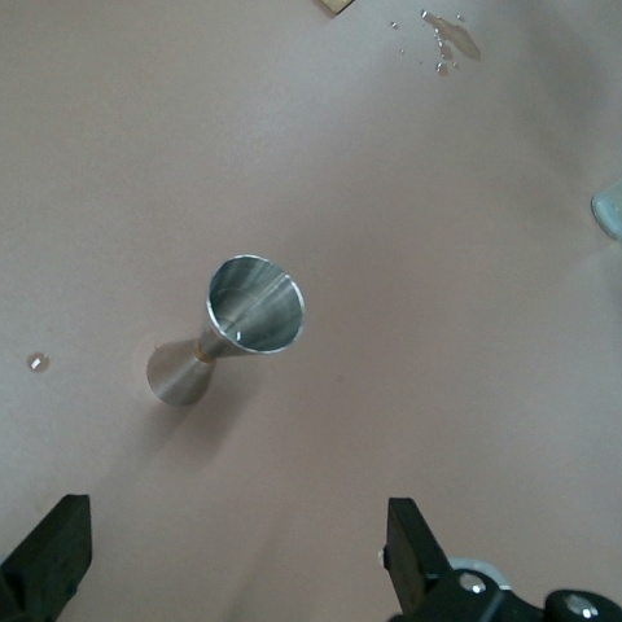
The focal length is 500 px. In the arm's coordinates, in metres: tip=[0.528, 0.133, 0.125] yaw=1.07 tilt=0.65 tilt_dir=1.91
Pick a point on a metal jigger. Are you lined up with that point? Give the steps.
Metal jigger: at (255, 310)
Spot straight below the gripper: (145, 511)
Offset right in the picture ~ 0.029 m
Offset up in the picture ~ 0.093 m
Picture right, in the arm's axes = (cos(yaw), sin(yaw)) = (cos(1.07), sin(1.07)) = (0.480, 0.877)
Picture up, in the arm's axes = (-sin(yaw), cos(yaw)) = (-0.877, 0.480)
Move = offset right * picture right + offset up * picture up = 0.029 * (0.480, 0.877) + 0.093 * (-0.877, 0.480) = (-0.068, 0.070) m
New position = tip + move = (0.528, 0.133) + (-0.068, 0.070) = (0.460, 0.203) m
Distance to move = sqrt((-0.068)**2 + 0.070**2) = 0.098 m
Lined up (within 0.02 m)? 0.098 >= 0.02, so no
